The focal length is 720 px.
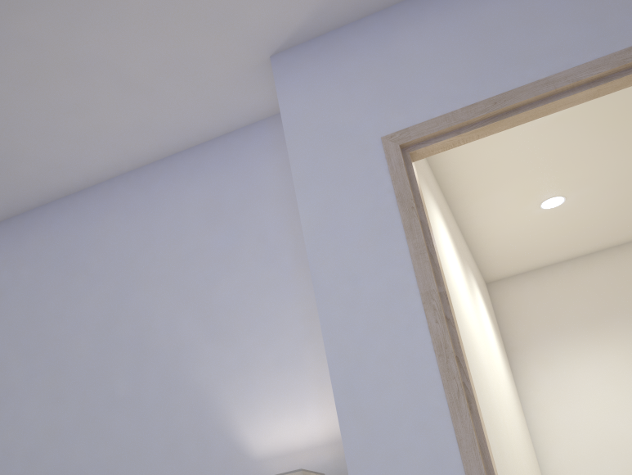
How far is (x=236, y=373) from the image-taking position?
7.84 ft

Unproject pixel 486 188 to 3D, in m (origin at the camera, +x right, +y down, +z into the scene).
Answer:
(0.83, -0.23, 3.56)

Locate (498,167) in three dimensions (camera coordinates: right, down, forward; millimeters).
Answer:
(841, -321, 3386)

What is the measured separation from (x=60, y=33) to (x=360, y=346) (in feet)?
4.20

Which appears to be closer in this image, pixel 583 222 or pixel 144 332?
pixel 144 332

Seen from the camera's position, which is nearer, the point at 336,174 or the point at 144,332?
the point at 336,174

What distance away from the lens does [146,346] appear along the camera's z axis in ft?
8.37

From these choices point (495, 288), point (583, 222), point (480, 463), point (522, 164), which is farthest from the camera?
point (495, 288)

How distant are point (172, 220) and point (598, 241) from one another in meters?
2.83

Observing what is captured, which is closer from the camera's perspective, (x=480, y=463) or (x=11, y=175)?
(x=480, y=463)

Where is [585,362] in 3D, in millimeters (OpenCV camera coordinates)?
(1625, 753, 4375)

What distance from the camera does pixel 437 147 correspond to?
214 centimetres

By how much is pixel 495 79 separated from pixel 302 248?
2.71ft

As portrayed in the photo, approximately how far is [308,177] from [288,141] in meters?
0.15

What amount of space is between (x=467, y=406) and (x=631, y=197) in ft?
8.56

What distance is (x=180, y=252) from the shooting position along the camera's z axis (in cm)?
265

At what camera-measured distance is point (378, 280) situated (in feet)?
6.56

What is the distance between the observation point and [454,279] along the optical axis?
9.01 ft

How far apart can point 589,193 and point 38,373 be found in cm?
281

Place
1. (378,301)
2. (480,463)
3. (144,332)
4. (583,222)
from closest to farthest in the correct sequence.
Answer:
(480,463) < (378,301) < (144,332) < (583,222)

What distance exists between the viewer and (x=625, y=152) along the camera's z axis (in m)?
3.48

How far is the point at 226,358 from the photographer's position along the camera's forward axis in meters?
2.42

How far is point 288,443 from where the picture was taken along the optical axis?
224 centimetres
